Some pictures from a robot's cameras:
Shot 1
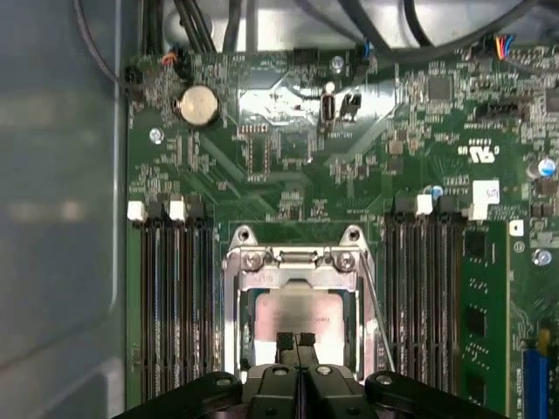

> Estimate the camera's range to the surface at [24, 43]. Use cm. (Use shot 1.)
11.7 centimetres
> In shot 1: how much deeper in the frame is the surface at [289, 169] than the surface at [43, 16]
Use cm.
5.2 centimetres
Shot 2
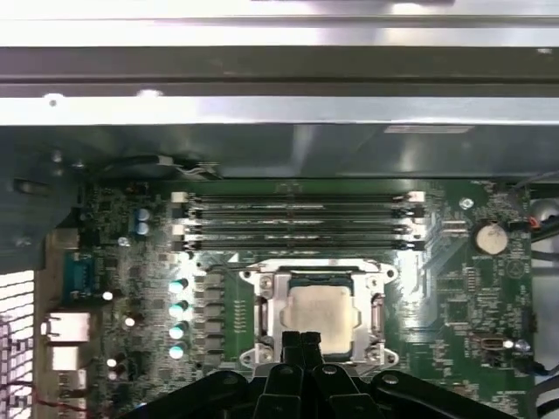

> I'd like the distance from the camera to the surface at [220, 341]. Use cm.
22.1 centimetres
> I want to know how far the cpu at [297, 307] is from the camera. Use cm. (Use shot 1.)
16.8 centimetres
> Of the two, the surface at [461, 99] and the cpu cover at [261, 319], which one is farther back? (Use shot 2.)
The cpu cover at [261, 319]
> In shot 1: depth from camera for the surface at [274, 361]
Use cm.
16.7 centimetres
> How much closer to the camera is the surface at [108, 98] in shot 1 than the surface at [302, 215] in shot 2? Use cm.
5.8 centimetres
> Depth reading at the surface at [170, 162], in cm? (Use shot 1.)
18.1 centimetres
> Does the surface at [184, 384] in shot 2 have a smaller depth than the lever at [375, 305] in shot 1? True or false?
False
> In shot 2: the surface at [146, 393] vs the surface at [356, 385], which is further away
The surface at [146, 393]
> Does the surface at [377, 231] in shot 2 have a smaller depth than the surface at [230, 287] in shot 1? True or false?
False
